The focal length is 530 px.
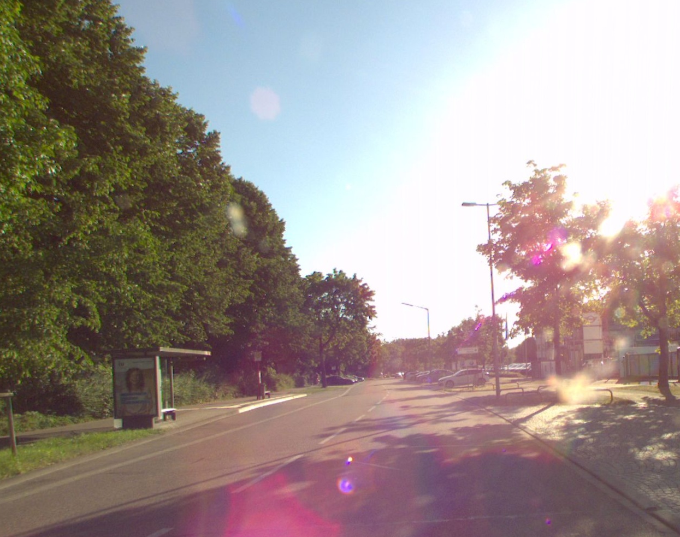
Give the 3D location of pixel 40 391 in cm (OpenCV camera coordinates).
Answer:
(-1051, 455, 2118)

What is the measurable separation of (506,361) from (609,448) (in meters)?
67.5

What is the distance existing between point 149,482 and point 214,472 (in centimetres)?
94

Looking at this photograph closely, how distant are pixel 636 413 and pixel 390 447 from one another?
7.70 m

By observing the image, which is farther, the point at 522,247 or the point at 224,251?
the point at 224,251

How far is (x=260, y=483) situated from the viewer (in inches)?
288

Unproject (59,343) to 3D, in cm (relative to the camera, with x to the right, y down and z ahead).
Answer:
(-479, 139, 1041)

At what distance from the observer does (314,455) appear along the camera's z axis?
9466mm

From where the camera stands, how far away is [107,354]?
1735 cm

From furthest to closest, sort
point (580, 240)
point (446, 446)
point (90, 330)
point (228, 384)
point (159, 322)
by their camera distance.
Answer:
point (228, 384) > point (159, 322) > point (580, 240) > point (90, 330) > point (446, 446)

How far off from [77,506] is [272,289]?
116 feet

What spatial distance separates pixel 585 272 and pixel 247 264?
23913 mm

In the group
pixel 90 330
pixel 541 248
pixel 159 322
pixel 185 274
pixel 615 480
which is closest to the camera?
pixel 615 480

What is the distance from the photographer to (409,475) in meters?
7.06

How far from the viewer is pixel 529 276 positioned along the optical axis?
18.9 m

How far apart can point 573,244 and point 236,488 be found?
47.6 ft

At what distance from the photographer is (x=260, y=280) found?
43.7 metres

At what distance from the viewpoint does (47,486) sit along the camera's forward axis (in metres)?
9.22

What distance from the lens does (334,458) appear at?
897 cm

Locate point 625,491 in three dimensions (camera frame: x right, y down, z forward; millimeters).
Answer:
(3290, 2512, 5343)

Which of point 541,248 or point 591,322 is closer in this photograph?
point 541,248

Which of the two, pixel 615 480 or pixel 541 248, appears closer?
pixel 615 480

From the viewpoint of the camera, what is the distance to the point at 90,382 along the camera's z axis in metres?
24.0
